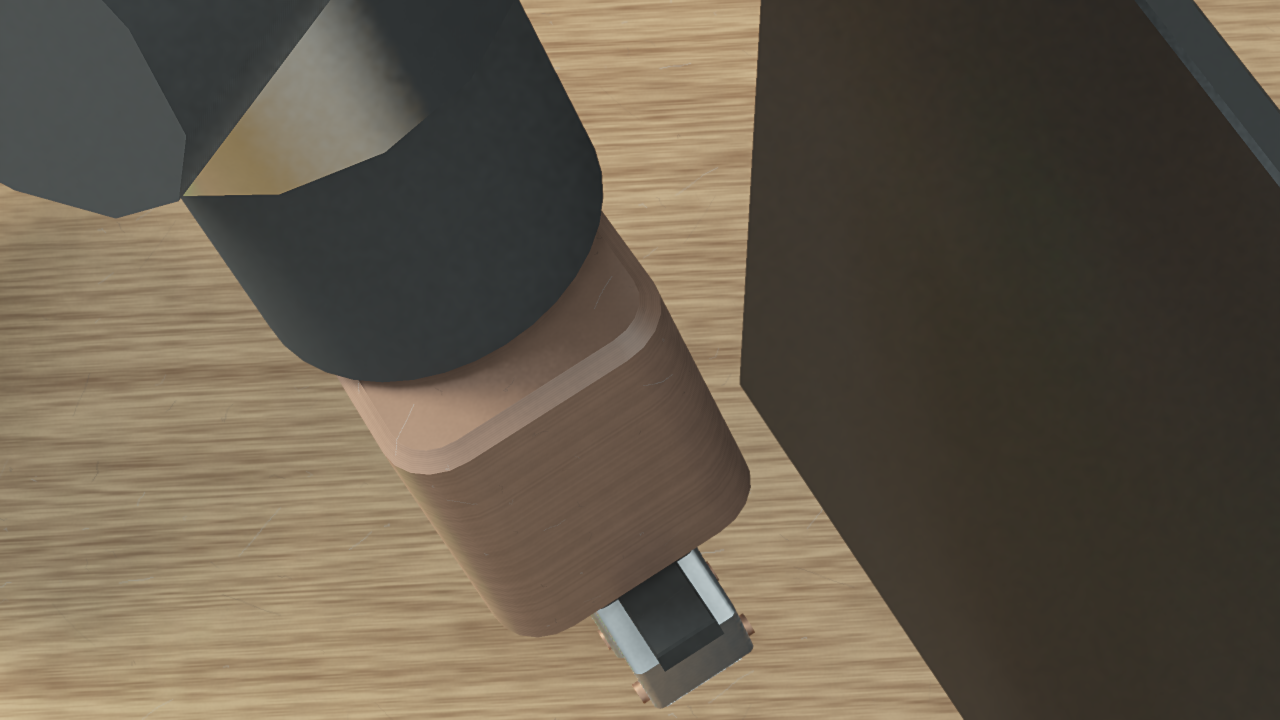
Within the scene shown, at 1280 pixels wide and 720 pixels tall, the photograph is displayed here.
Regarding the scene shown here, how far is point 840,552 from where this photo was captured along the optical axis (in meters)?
0.96

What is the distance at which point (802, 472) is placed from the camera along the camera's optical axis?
81.1 centimetres

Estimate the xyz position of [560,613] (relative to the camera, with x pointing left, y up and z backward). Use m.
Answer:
(0.015, -0.047, -0.580)

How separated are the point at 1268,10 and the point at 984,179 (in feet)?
1.56

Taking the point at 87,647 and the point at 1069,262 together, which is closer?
the point at 1069,262

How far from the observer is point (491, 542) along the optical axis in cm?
55.9

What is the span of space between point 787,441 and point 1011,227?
0.23m

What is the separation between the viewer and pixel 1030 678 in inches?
28.23

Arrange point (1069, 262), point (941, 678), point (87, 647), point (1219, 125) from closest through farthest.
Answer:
point (1219, 125)
point (1069, 262)
point (941, 678)
point (87, 647)

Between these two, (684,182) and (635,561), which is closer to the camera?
(635,561)

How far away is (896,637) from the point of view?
37.14 inches

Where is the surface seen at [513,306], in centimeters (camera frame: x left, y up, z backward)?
(2.2, 0.9, -53.9)

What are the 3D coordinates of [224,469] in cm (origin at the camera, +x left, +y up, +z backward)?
(12.7, -3.4, -96.9)

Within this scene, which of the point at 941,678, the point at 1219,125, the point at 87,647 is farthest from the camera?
the point at 87,647

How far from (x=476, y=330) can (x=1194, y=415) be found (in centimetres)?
12.7

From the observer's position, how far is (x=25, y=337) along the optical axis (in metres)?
0.99

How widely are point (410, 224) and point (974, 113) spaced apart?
0.12 meters

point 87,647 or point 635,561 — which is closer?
point 635,561

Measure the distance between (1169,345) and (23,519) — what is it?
50.0 cm

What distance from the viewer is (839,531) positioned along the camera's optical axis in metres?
0.81

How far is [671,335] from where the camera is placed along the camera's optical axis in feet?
1.80

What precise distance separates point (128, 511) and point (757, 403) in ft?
0.78

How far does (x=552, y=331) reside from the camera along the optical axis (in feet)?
1.79
